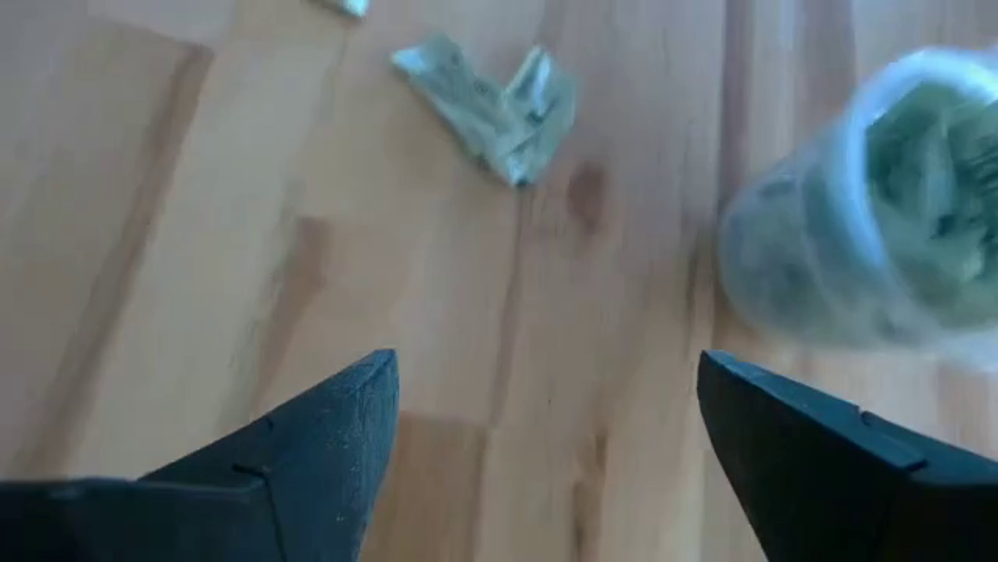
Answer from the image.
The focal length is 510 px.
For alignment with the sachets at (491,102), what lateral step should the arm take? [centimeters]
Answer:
Left 1.7 cm.
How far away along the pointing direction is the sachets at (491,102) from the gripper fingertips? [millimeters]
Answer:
127 mm.
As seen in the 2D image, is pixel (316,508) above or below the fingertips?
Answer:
Below.
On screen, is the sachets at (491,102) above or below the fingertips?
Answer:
Above.
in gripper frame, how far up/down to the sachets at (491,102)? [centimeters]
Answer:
Up 5.2 cm.
